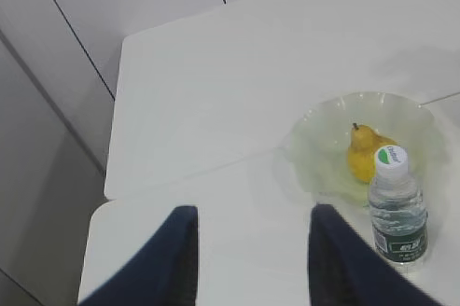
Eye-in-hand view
To centre the pear in view, should the wrist camera pan left or right? -> right
Cropping in from just one edge, from which edge, bottom or top, would the bottle near (397, 209) survive longer than the pear? -> top
